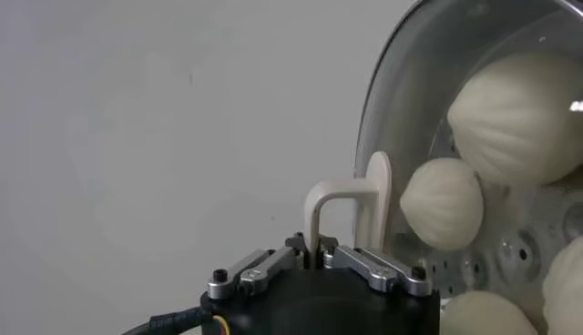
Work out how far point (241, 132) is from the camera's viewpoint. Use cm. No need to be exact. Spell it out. forty-eight centimetres
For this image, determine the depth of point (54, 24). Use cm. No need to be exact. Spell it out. forty-six centimetres
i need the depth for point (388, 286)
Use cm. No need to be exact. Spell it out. fifteen centimetres
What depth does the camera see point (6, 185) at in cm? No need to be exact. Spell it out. fifty-two centimetres
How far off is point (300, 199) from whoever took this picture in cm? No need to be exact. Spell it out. fifty centimetres
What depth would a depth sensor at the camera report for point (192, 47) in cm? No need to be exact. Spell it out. forty-six centimetres
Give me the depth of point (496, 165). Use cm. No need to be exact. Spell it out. twenty centimetres
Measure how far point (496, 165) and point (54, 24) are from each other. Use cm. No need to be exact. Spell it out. sixty-one centimetres
